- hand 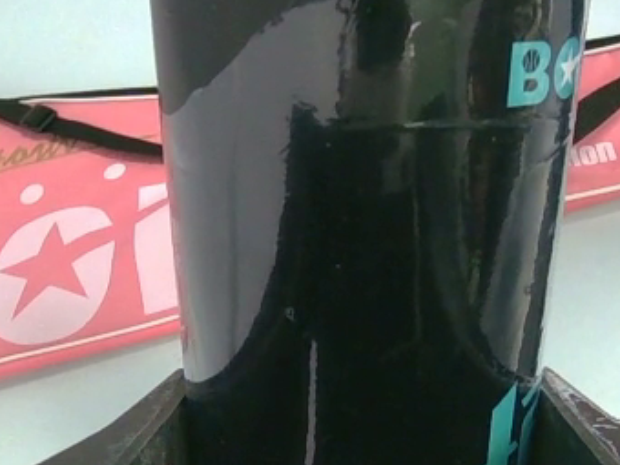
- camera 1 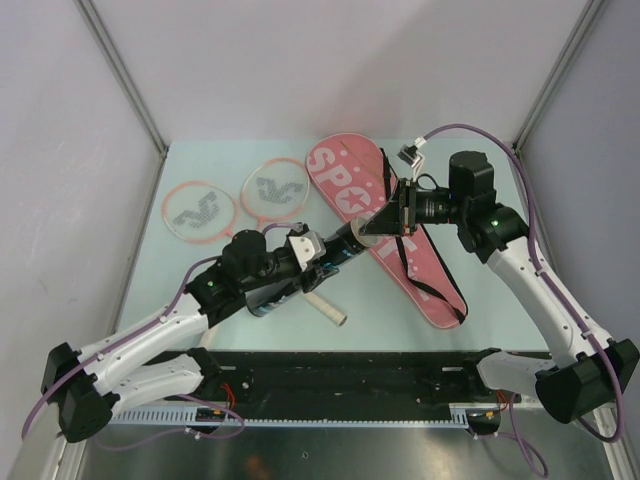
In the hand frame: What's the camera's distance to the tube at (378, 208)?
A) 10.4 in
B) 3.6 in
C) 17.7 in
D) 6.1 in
B) 3.6 in
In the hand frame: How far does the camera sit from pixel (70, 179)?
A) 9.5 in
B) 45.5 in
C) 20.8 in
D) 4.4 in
C) 20.8 in
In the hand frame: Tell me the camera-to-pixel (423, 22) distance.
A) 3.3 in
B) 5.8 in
A) 3.3 in
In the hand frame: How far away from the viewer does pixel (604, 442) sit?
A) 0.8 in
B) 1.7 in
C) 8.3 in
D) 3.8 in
D) 3.8 in
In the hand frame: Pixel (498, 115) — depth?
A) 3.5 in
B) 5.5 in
A) 3.5 in
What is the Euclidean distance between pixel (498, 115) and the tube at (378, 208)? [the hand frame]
0.8 in.
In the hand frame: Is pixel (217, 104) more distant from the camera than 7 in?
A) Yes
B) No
B) No
